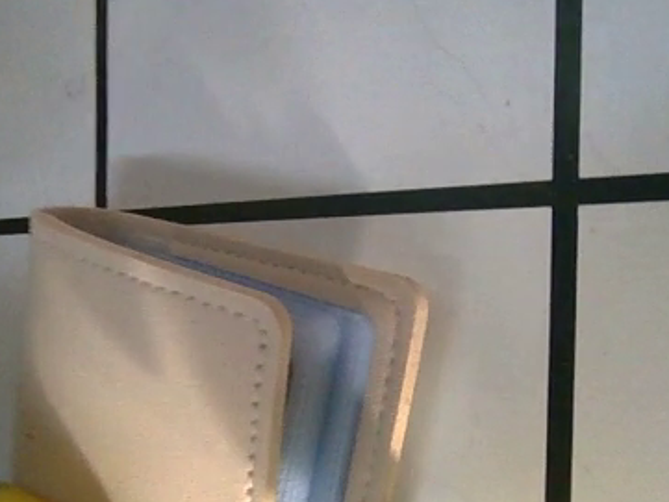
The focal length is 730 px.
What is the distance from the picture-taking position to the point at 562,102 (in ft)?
0.366

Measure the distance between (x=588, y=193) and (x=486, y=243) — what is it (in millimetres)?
17

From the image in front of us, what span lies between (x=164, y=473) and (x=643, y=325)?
0.252ft

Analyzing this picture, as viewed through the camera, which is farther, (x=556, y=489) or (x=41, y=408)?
(x=41, y=408)

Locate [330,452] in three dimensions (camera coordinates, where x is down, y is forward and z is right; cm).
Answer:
(3.1, 10.9, -0.1)

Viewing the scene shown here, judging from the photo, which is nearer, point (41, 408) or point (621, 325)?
point (621, 325)

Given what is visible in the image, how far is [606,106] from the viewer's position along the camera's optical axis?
108mm

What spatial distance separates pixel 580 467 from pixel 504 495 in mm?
13

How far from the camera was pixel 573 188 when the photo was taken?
0.110 meters

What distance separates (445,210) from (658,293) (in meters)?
0.035

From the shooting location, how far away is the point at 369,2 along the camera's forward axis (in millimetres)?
130

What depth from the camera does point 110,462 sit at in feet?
0.400

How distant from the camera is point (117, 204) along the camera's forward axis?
159mm

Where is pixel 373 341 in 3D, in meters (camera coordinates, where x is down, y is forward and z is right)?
(0.013, 0.107, 0.006)

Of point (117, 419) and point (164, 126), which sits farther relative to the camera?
point (164, 126)

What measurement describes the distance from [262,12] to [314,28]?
0.041 feet

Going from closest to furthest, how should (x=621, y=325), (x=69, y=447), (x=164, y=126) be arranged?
(x=621, y=325) < (x=69, y=447) < (x=164, y=126)

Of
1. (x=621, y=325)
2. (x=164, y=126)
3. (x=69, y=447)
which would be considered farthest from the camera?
(x=164, y=126)

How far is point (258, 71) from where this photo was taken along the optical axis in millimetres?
141

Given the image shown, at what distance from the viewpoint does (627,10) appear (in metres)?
0.108

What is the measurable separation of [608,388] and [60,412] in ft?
0.305

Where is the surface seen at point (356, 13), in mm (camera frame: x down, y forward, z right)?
(-41, 131, 4)

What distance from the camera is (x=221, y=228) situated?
144 millimetres
